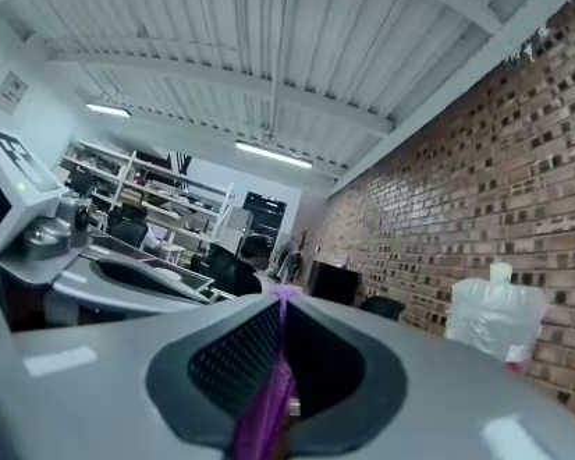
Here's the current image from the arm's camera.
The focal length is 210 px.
1. What's the range from the camera to the spot at (125, 342)?
2.3 inches
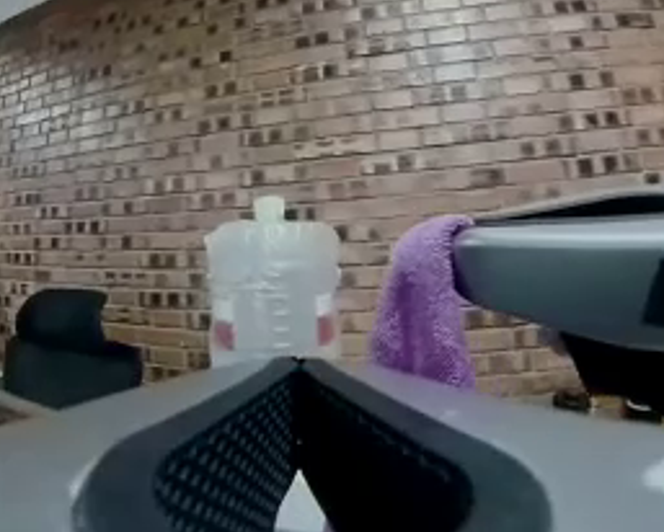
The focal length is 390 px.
2. What's the range from the camera to the spot at (499, 440)?
2.9 inches
